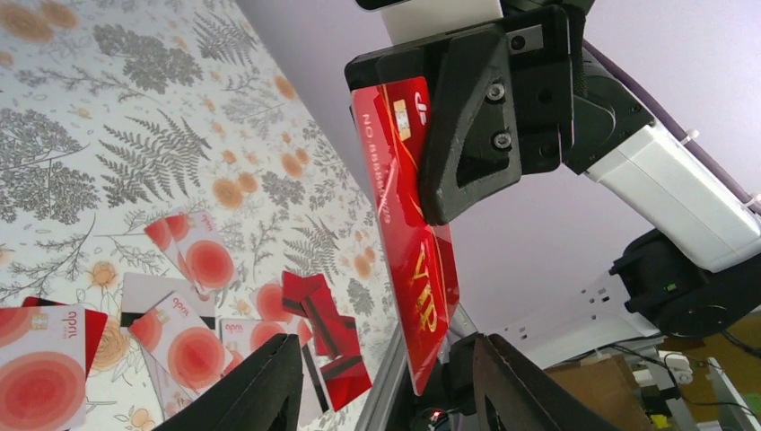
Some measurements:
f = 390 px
Homework: in the wrist camera image, how far above or below the gripper axis is the red VIP credit card near (389,105)? No need to be exact.
Up by 0.05 meters.
How far forward along the tool axis does the red VIP credit card near (389,105) sit relative to the gripper's fingertips? No need to be exact.
Approximately 0.04 meters.
